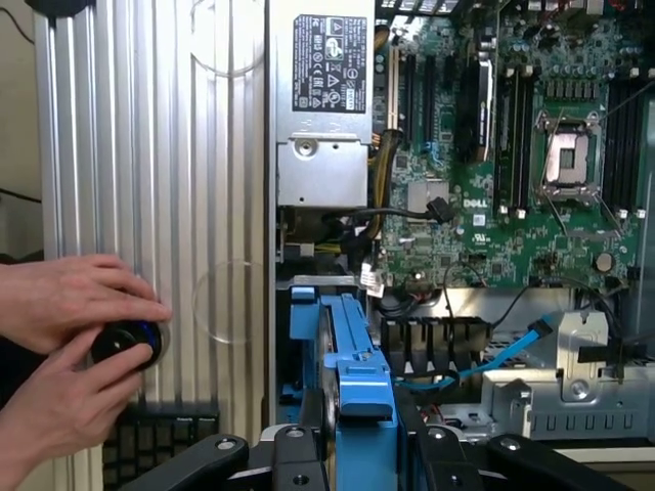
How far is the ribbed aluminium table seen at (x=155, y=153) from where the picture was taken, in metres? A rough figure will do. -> 0.44 m
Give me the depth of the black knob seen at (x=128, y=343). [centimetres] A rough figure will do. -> 40 cm
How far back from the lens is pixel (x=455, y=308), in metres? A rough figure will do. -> 0.45 m
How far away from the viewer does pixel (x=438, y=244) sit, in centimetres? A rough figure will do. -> 44 cm
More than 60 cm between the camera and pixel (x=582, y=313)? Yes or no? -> no
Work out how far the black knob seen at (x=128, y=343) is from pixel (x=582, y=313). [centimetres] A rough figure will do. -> 44 cm
